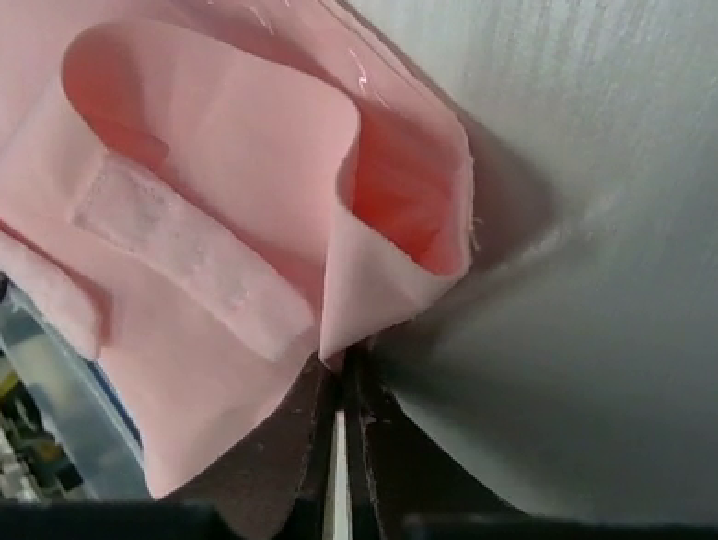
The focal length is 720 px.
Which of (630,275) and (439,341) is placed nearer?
(630,275)

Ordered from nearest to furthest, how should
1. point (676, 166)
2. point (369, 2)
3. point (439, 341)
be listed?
point (676, 166)
point (369, 2)
point (439, 341)

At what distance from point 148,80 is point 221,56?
0.018m

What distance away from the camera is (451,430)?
132 mm

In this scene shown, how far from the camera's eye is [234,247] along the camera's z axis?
13.5 cm

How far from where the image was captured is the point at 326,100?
0.360ft

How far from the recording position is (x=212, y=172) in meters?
0.132

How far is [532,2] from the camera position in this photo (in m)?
0.077

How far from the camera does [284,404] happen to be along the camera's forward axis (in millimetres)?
110

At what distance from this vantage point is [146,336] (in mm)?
160

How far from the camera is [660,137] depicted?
0.072m

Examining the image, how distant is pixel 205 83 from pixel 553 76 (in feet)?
0.219

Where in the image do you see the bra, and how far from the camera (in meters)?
[194, 170], 0.134 meters

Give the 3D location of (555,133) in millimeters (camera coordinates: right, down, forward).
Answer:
(23, -16, 83)

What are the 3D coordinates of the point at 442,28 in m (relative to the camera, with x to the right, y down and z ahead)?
(0.010, -0.030, 0.090)

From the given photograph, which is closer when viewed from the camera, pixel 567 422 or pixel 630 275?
pixel 630 275

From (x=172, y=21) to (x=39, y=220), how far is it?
0.058 meters
